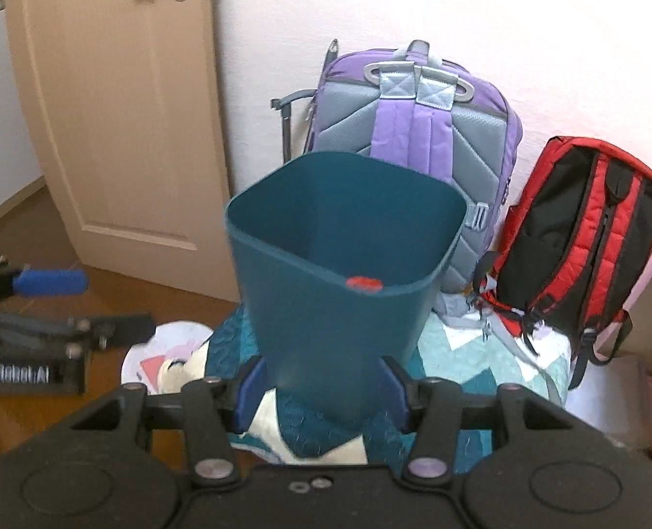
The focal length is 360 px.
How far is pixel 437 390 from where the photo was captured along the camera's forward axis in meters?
0.090

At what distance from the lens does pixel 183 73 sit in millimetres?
673

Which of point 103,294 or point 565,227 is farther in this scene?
point 103,294

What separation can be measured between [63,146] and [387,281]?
1.056m

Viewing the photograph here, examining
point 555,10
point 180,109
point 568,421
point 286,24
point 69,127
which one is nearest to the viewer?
point 568,421

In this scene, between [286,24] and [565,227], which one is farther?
[286,24]

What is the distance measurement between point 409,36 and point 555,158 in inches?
12.81

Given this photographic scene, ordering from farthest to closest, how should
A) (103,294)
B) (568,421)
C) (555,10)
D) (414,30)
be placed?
1. (103,294)
2. (414,30)
3. (555,10)
4. (568,421)

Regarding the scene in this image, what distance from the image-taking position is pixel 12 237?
142.6 centimetres

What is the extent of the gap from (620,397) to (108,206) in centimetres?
149.9

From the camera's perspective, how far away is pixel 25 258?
1294 mm

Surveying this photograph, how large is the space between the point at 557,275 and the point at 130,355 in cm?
93.3

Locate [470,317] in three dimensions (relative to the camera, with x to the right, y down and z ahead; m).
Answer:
(0.260, 0.094, 0.615)

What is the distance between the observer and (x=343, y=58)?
463 mm

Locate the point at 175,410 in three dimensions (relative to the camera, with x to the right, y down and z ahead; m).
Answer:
(-0.040, 0.038, 0.084)

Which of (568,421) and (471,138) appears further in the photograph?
(471,138)

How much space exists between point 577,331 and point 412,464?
666 mm

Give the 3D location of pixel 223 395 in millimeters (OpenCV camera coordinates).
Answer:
(-29, 37, 95)

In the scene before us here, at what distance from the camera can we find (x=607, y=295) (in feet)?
1.593

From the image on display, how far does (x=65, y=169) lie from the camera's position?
941 mm

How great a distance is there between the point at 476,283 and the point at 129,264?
1.126 m

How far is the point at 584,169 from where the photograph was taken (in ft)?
1.507

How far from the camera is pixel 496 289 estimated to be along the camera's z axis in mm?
605
